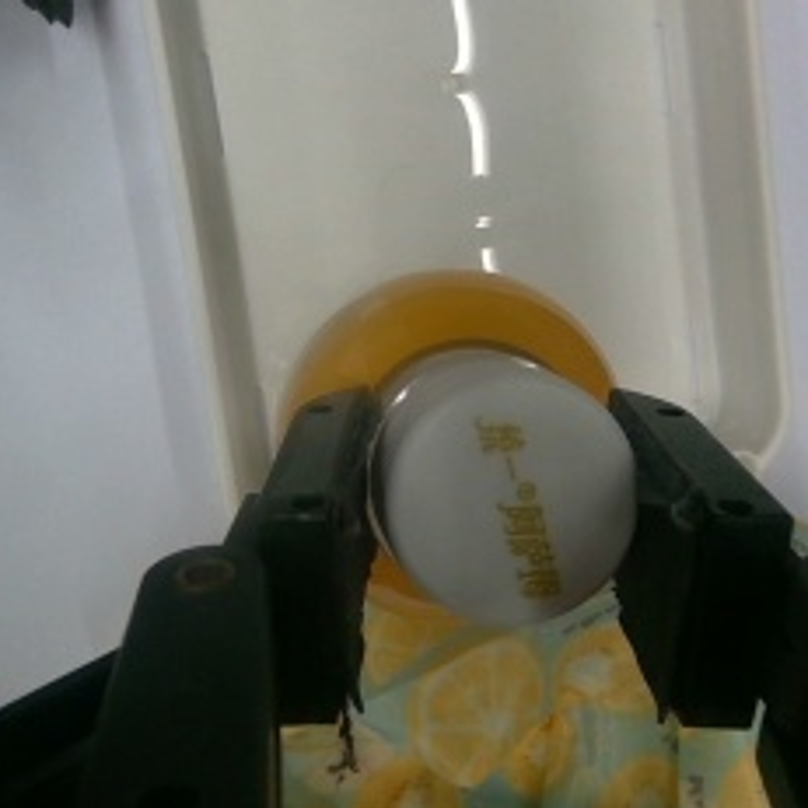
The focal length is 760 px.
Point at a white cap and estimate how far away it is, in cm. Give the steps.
Position in the image: (501, 463)
Edges: (376, 487), (634, 487)
Apparent size = 634 - 376 = 258 px
Physical size ~ 3.0 cm
Depth = focal length * physical size / apparent size = 760 * 3.0 / 258 = 8.8 cm
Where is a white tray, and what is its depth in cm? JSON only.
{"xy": [519, 138], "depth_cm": 28.6}
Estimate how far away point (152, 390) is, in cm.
26.8
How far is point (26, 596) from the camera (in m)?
0.265
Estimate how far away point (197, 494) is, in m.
0.275
